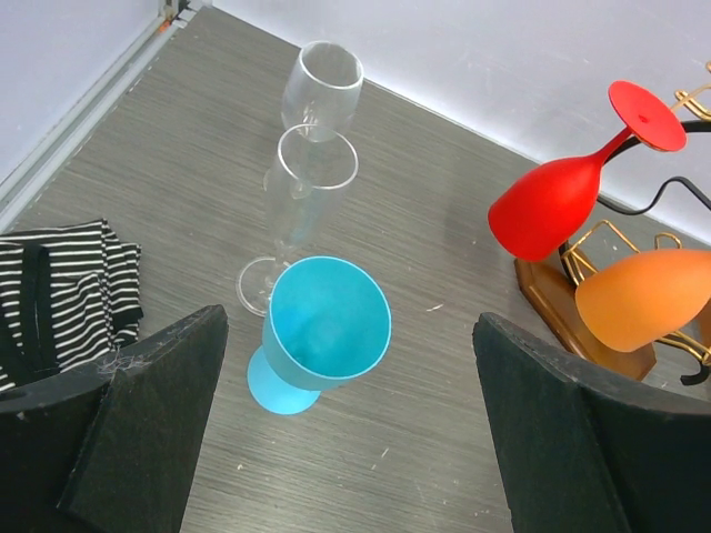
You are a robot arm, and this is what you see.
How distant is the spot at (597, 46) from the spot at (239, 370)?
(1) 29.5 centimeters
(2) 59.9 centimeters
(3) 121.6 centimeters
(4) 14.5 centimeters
(2)
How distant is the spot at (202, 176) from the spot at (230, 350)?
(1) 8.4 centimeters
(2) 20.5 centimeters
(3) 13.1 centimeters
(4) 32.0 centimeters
(2)
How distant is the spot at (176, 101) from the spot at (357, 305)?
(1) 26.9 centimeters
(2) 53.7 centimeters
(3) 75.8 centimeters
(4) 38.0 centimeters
(4)
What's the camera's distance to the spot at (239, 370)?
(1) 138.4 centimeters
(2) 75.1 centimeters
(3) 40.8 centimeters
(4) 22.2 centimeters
(3)
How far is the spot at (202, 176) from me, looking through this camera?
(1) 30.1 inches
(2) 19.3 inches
(2)
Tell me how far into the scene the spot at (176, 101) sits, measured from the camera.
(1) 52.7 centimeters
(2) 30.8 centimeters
(1)
